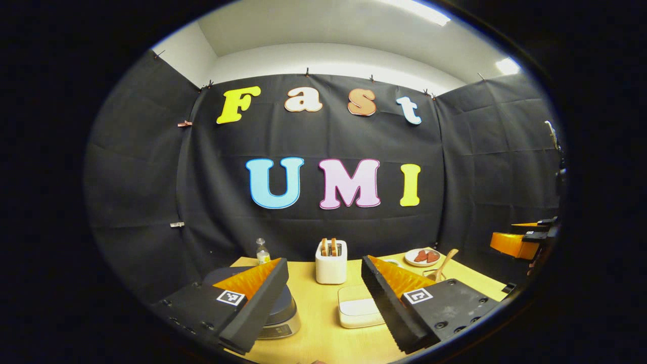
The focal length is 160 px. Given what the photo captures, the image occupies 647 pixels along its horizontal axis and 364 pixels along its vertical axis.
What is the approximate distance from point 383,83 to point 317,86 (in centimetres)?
50.7

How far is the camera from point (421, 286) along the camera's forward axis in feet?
0.219

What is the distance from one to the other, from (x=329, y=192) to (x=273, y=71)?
3.741 ft

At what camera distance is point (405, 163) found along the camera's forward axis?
34.33 inches

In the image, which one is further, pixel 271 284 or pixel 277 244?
pixel 277 244

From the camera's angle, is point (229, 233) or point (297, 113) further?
point (297, 113)

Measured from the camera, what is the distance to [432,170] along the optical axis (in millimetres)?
845

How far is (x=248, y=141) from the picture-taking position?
865 mm

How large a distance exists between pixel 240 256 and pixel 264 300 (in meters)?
0.963

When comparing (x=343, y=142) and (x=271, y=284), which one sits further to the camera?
(x=343, y=142)

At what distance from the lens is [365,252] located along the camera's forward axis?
85.9cm

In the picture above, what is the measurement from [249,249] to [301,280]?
394 millimetres

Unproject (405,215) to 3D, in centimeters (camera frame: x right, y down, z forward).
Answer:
(48.3, 20.2, 86.2)

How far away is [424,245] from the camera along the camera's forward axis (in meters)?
0.802

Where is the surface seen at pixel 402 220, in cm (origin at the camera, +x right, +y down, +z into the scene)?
(46.4, 23.6, 86.1)

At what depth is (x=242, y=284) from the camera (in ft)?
0.258

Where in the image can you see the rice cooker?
(285, 308)

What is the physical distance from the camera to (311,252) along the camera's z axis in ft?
2.771
